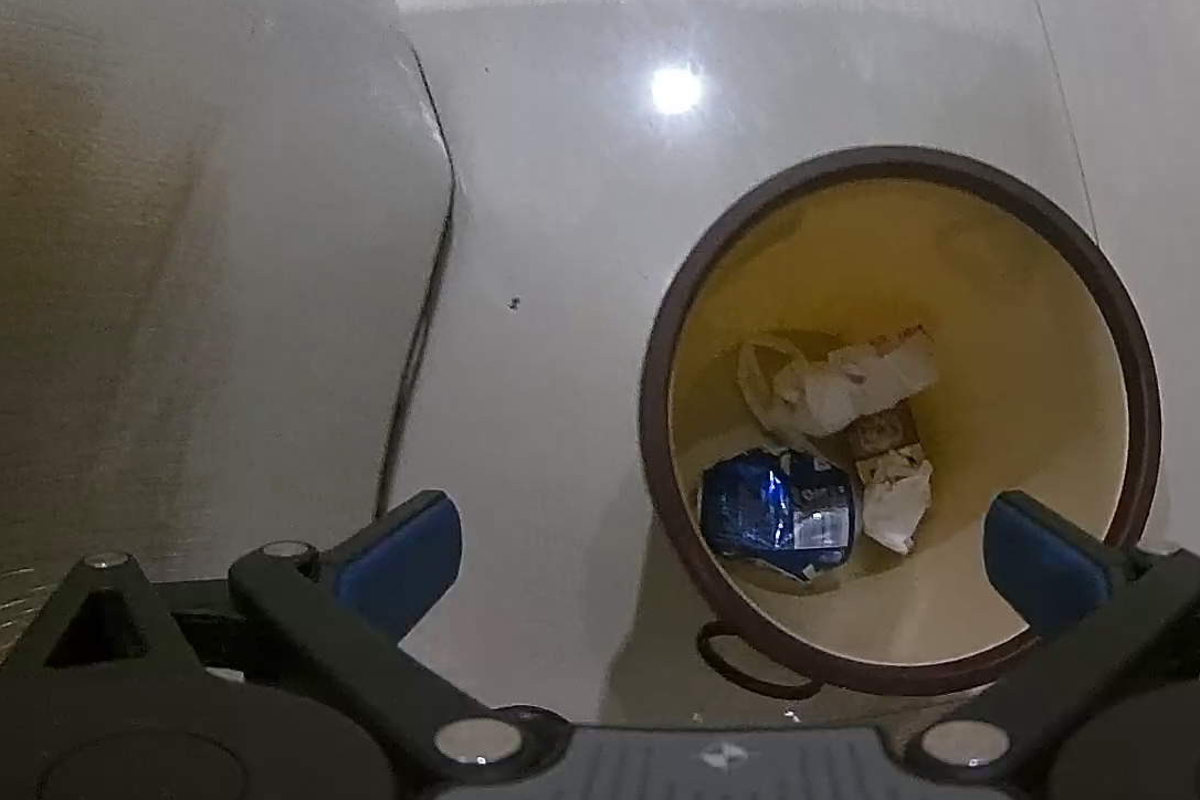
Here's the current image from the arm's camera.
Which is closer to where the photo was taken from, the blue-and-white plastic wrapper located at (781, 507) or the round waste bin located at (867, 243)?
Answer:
round waste bin
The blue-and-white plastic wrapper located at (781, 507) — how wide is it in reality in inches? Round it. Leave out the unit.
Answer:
4
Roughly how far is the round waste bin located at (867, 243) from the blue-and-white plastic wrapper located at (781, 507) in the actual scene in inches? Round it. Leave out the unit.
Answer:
8
